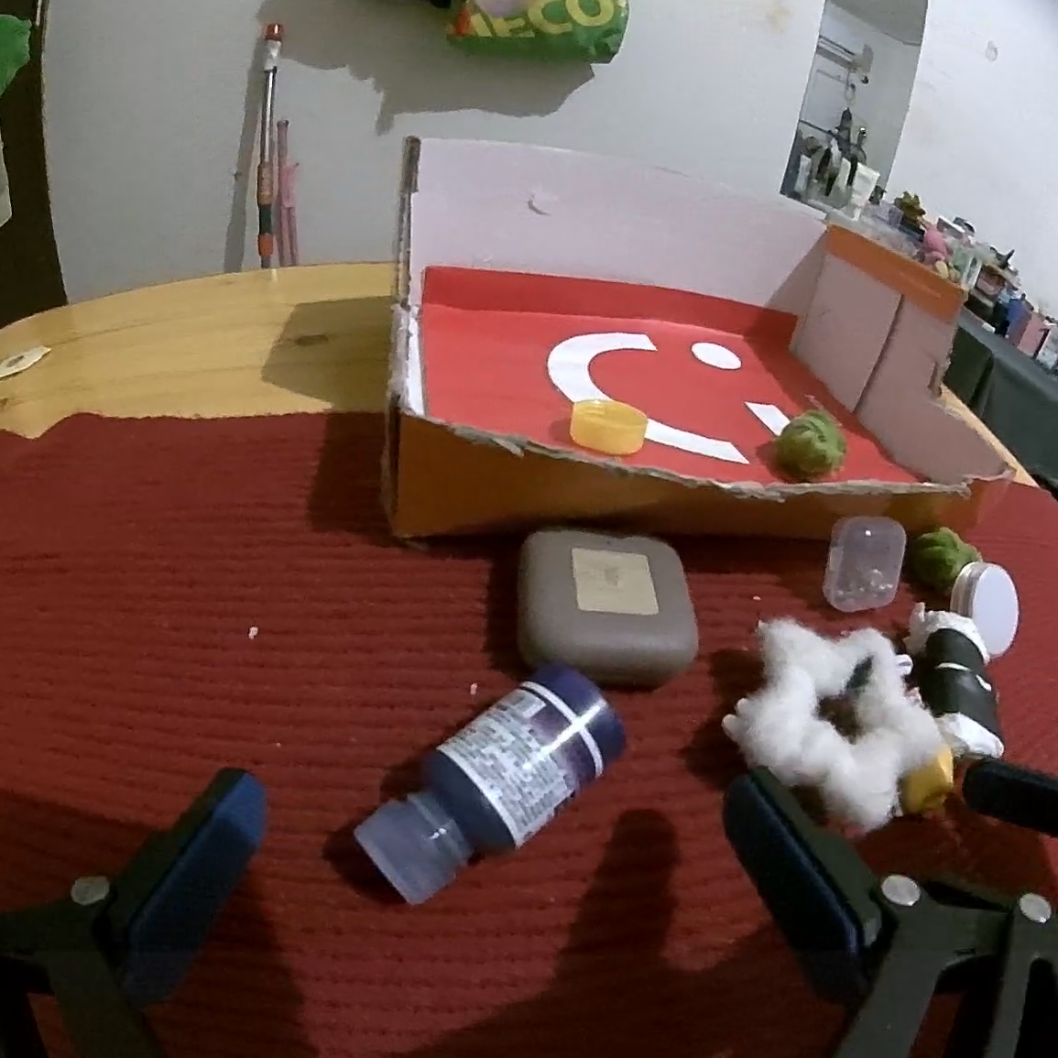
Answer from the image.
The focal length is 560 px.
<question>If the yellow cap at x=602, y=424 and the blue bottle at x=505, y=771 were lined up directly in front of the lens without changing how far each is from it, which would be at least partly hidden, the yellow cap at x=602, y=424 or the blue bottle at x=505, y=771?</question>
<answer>the yellow cap</answer>
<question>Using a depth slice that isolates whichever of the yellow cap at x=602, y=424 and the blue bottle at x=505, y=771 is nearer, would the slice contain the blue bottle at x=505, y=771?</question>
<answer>yes</answer>
